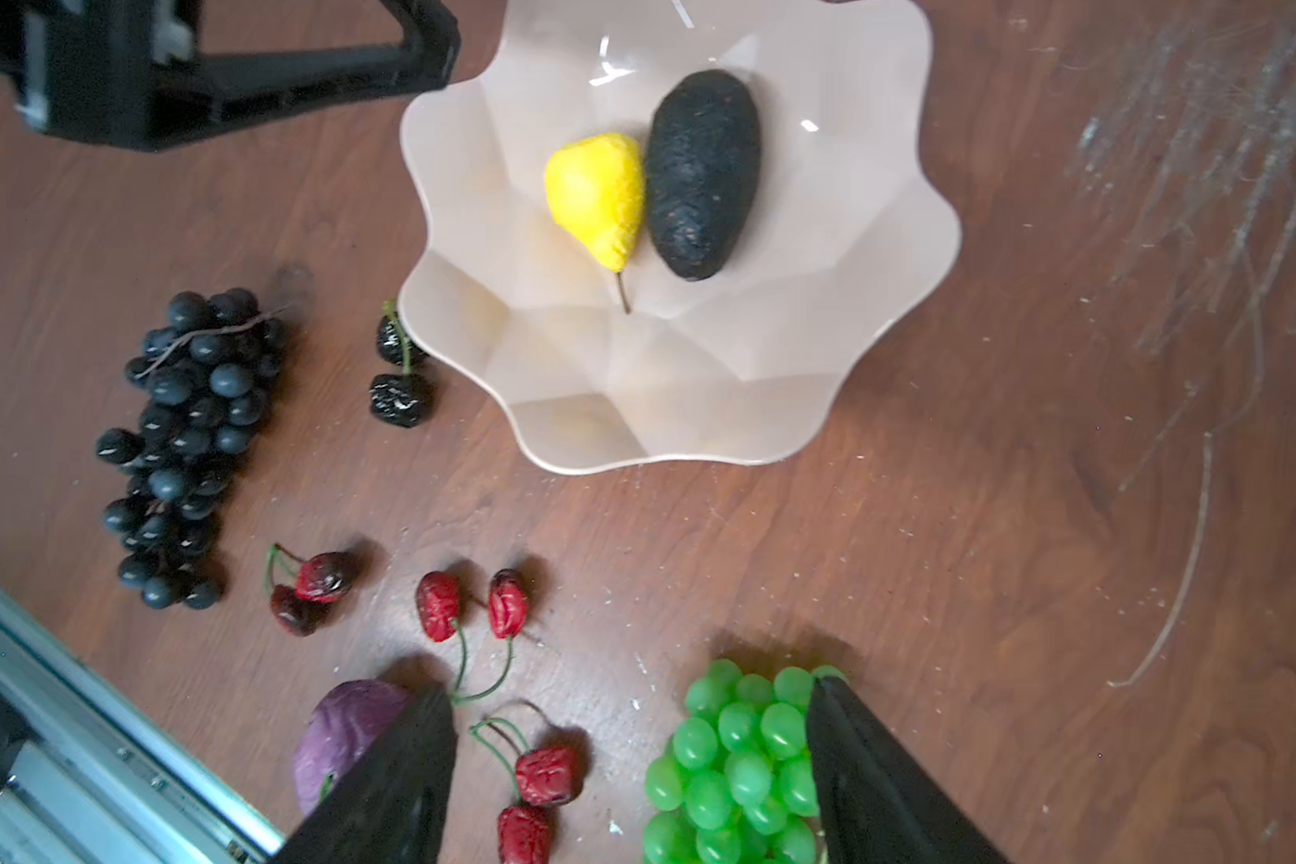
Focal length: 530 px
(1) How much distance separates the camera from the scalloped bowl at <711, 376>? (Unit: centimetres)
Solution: around 26 centimetres
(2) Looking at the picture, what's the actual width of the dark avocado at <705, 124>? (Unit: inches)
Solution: around 2 inches
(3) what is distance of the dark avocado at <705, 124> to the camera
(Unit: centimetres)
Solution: around 24 centimetres
